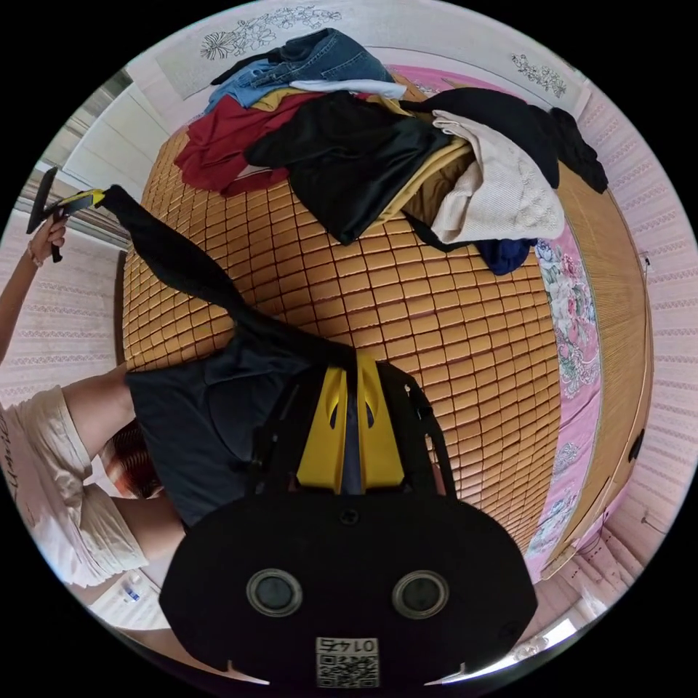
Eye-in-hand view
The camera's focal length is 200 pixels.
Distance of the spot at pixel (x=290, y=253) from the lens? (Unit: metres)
About 0.232 m
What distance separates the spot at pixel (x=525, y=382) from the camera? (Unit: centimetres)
About 22.8 cm
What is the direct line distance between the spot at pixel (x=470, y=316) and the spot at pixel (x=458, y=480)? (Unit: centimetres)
About 22.8 cm
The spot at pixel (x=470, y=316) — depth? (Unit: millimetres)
About 228 mm
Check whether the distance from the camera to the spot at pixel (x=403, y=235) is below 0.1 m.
No
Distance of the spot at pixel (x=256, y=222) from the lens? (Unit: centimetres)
About 23.2 cm
